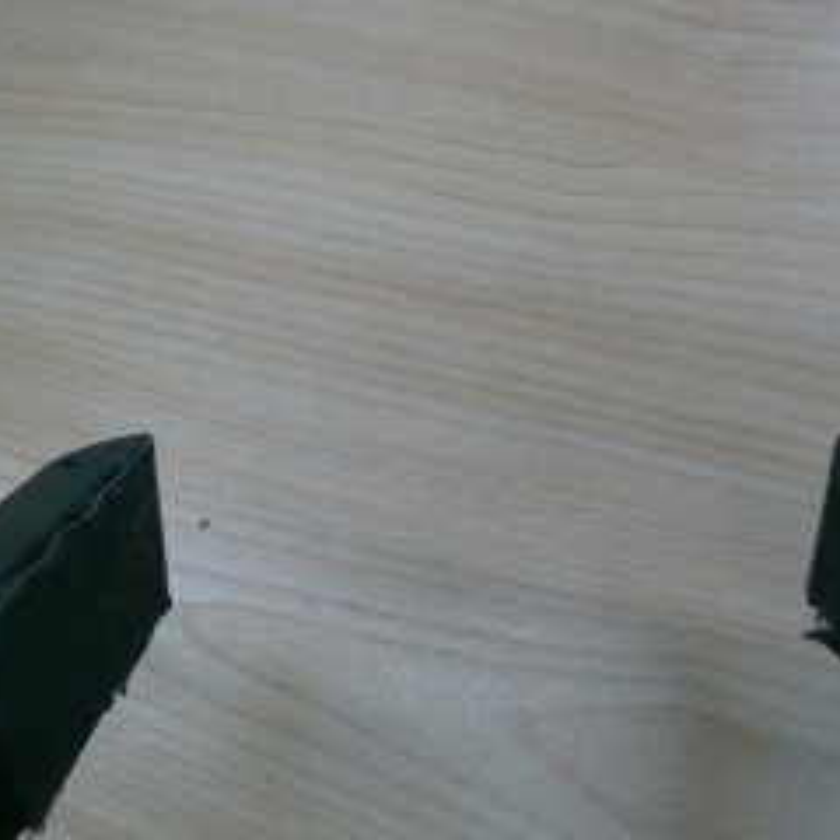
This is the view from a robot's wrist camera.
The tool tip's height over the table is 2.4 centimeters.
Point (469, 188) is 0.0 centimeters above the table.
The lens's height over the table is 12.3 centimeters.
